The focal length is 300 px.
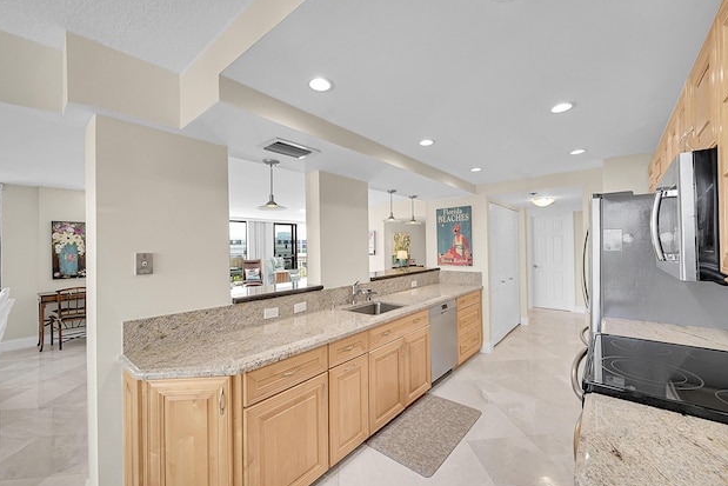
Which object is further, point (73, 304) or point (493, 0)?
point (73, 304)

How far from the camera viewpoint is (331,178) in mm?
2931

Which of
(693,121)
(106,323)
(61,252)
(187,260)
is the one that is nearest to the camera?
(693,121)

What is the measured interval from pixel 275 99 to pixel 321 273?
59.6 inches

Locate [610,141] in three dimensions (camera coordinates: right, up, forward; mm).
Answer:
(2125, 868, 2590)

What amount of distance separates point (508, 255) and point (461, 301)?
179cm

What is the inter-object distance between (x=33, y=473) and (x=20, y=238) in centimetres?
410

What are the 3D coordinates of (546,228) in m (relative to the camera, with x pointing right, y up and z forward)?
(4.00, 0.31, 6.59)

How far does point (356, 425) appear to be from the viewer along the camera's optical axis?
83.8 inches

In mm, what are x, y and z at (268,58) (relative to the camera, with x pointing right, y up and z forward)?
(-451, 875, 1442)

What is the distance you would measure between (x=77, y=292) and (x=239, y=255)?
15.7ft

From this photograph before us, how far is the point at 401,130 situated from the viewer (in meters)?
2.34

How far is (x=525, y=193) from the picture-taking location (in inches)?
164

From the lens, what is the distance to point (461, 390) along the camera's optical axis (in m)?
3.07

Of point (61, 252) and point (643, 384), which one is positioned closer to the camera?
point (643, 384)

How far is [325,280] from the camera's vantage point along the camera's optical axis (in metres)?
2.83

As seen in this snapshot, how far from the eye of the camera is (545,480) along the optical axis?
6.14 ft

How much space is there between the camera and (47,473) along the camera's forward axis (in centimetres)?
202

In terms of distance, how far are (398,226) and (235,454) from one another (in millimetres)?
6472

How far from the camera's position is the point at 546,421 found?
97.8 inches

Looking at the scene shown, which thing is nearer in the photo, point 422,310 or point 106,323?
point 106,323

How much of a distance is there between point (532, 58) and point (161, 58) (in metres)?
1.95

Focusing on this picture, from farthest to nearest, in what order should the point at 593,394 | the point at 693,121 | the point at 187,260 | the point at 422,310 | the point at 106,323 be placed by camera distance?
the point at 422,310 > the point at 187,260 > the point at 106,323 > the point at 693,121 > the point at 593,394
